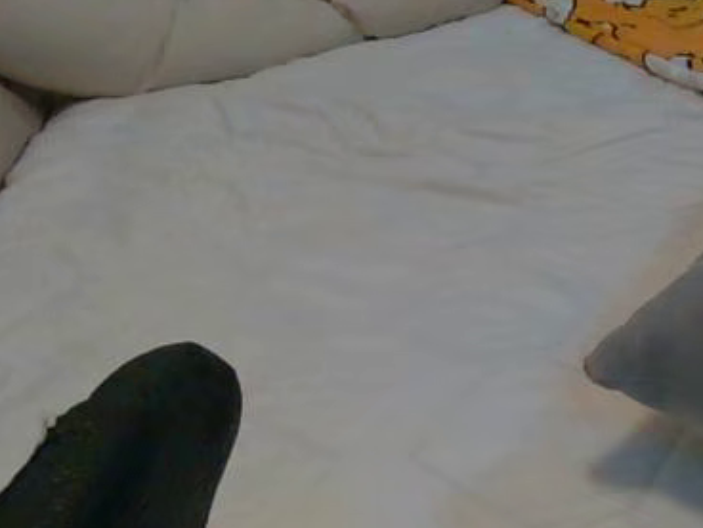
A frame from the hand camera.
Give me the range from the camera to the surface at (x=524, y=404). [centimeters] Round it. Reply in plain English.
40 cm or so.

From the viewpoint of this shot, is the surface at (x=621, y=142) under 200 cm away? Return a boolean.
True

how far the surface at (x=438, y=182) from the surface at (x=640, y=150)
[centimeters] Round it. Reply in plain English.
Looks like 17 cm.

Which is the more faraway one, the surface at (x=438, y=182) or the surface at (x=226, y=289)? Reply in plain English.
That's the surface at (x=438, y=182).

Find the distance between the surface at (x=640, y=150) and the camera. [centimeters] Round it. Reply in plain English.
Close to 65 cm.

